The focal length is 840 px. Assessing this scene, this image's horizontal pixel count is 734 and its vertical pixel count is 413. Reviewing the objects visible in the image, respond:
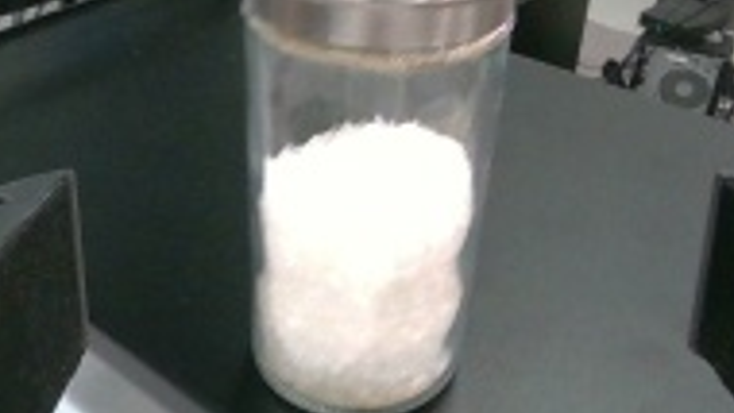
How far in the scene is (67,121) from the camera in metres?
0.278

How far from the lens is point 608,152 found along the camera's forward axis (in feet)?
0.903

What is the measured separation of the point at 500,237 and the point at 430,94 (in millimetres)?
104

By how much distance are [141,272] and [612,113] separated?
0.563ft

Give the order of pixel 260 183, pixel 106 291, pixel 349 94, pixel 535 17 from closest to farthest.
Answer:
pixel 349 94 < pixel 260 183 < pixel 106 291 < pixel 535 17

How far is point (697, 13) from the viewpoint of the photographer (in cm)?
158.1

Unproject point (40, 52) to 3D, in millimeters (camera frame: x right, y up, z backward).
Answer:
(-129, 61, -321)

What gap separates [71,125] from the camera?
0.276 metres

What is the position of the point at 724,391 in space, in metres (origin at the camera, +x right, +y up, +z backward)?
(0.078, -0.041, -0.192)

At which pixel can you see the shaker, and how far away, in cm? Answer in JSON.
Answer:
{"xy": [372, 156], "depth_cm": 14.3}

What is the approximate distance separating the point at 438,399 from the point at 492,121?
0.066 meters

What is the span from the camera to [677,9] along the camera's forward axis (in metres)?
1.592

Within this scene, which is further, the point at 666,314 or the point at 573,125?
the point at 573,125

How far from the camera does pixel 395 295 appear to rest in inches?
6.38

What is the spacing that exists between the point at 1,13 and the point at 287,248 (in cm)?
203.2

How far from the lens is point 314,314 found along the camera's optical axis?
166 millimetres

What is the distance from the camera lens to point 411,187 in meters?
0.148

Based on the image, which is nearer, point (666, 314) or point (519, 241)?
point (666, 314)
